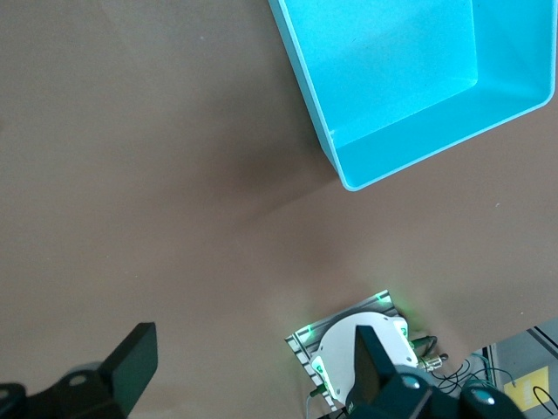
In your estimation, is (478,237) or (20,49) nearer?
(20,49)

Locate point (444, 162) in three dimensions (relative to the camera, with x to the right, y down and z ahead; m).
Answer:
(0.233, -0.069, 0.480)

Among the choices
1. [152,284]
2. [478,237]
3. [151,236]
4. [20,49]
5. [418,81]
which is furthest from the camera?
[478,237]

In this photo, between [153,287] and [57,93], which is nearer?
[57,93]

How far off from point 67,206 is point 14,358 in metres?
0.279

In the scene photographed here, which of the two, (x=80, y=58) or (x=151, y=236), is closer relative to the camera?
(x=80, y=58)

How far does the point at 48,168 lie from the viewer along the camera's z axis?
1.273ft

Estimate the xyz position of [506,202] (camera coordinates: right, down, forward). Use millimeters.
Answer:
(362, -14, 535)

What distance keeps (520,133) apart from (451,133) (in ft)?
0.646

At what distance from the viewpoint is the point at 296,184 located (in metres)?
0.454

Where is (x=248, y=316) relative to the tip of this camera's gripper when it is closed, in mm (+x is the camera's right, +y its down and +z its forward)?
(-43, 111, 382)

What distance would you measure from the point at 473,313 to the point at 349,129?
1.544ft

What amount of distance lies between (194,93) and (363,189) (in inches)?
10.05

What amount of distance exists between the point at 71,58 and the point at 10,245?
24.8 cm

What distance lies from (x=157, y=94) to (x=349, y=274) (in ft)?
1.243

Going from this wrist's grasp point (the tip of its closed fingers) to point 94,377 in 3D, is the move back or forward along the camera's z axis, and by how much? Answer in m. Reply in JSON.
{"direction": "back", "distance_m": 0.056}

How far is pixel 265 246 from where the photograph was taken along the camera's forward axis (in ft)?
1.608

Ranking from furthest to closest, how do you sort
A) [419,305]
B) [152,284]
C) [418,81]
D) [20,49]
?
1. [419,305]
2. [152,284]
3. [418,81]
4. [20,49]

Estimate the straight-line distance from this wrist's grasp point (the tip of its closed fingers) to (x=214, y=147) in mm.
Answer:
291

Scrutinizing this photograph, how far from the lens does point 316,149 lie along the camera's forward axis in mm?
436

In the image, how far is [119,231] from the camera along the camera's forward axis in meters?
0.439

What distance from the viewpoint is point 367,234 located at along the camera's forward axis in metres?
0.514

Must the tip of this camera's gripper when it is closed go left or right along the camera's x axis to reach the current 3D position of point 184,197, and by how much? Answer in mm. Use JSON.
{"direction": "left", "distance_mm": 113}

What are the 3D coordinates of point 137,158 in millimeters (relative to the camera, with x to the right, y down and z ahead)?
(-171, -63, 401)

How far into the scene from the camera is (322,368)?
57.8 cm

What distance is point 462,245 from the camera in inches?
22.08

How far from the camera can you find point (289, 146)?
0.427 metres
